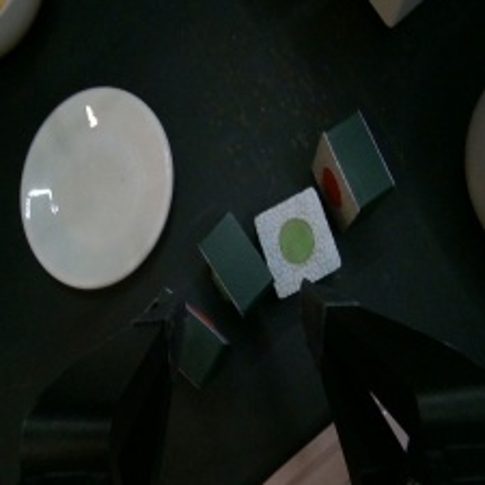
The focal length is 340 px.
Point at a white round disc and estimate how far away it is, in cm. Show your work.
Position in the image: (100, 190)
Edge pixels: (21, 178), (171, 199)
Apparent size = √((171 − 21)² + (199 − 178)²) = 151 px
True size ≈ 9.8 cm
Depth = focal length × true size ÷ apparent size = 340 × 9.8 ÷ 151 = 22.1 cm
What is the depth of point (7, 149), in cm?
23.0
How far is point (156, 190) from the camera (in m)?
0.206
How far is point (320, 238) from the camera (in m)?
0.181
